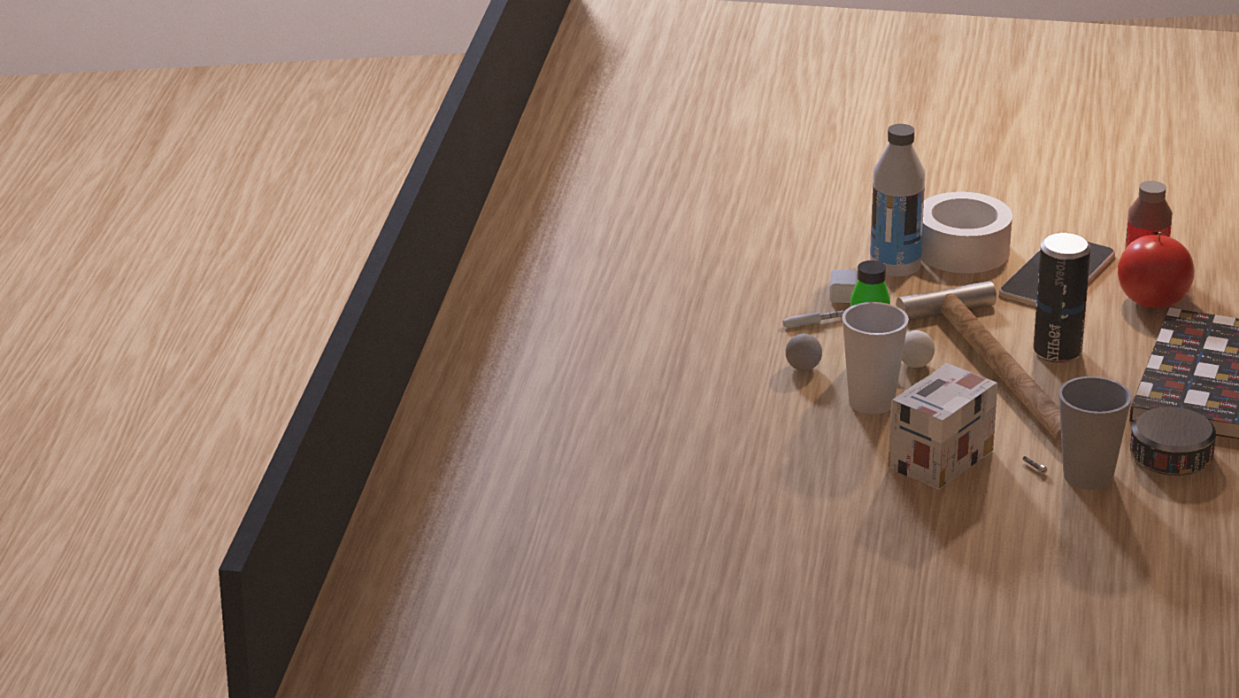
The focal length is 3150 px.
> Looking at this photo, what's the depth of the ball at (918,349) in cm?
337
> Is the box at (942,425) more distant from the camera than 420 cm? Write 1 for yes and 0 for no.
0
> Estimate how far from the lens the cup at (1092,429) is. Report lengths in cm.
314
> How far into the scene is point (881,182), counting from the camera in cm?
352
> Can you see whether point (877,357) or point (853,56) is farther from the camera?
point (853,56)
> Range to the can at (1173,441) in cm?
319
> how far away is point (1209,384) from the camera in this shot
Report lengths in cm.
332
